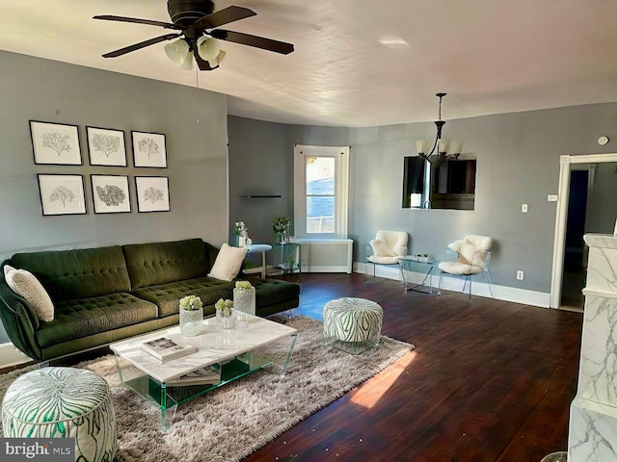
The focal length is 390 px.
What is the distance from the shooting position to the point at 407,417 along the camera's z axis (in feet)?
8.45

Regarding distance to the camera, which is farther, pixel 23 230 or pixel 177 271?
pixel 177 271

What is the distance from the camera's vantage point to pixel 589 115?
471 centimetres

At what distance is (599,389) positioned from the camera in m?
1.83

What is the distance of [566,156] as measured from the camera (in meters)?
4.91

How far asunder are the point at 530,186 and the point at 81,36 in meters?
5.24

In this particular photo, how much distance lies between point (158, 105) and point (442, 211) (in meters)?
4.27

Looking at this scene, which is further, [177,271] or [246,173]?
[246,173]

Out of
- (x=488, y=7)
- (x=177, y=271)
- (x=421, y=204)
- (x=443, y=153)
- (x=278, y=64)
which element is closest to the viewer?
(x=488, y=7)

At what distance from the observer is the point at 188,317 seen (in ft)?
9.55

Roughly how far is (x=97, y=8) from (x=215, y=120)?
2.29 meters

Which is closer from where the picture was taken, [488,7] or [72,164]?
[488,7]

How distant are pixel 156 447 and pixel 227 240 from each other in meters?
2.99

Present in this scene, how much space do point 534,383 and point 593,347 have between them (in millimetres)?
1465

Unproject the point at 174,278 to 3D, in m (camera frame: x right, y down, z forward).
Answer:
(-1.45, 0.51, 4.24)

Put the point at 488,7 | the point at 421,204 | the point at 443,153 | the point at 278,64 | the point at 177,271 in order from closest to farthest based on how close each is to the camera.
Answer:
the point at 488,7
the point at 278,64
the point at 177,271
the point at 443,153
the point at 421,204

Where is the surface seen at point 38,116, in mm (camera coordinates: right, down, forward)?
(-2368, -1000, 3449)

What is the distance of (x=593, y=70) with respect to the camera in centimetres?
340

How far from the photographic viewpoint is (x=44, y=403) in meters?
1.88

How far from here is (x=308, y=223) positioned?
709 centimetres

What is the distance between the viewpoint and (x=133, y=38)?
2932 mm

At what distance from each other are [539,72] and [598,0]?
1.40 meters

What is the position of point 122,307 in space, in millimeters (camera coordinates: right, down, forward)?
(-1560, 644, 3311)
